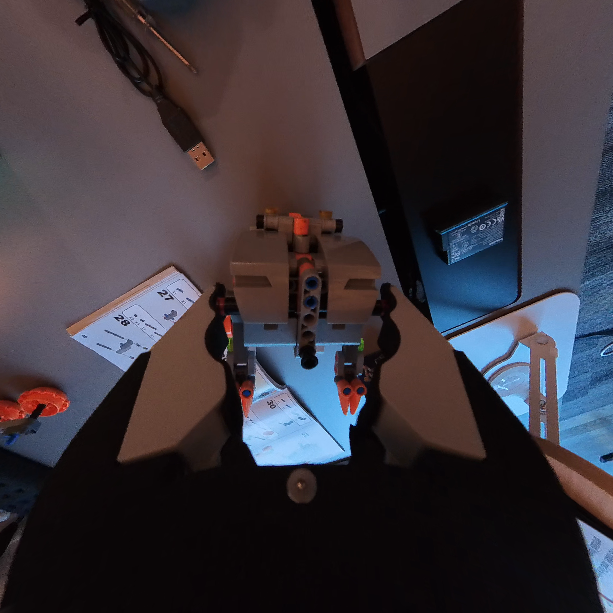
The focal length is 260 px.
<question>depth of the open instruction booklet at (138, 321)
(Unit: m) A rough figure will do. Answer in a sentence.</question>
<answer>From the viewpoint of this photo, the open instruction booklet at (138, 321) is 0.24 m away.</answer>
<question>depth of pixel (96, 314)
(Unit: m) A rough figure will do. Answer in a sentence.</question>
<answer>From the viewpoint of this photo, pixel (96, 314) is 0.23 m away.</answer>
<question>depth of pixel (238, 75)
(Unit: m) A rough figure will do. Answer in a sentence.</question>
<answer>From the viewpoint of this photo, pixel (238, 75) is 0.16 m away.</answer>
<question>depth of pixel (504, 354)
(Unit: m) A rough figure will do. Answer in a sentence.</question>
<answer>From the viewpoint of this photo, pixel (504, 354) is 0.32 m away.</answer>
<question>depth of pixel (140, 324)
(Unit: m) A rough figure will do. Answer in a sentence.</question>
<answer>From the viewpoint of this photo, pixel (140, 324) is 0.24 m away.</answer>
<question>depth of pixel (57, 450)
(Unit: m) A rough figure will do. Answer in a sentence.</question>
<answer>From the viewpoint of this photo, pixel (57, 450) is 0.32 m away.</answer>
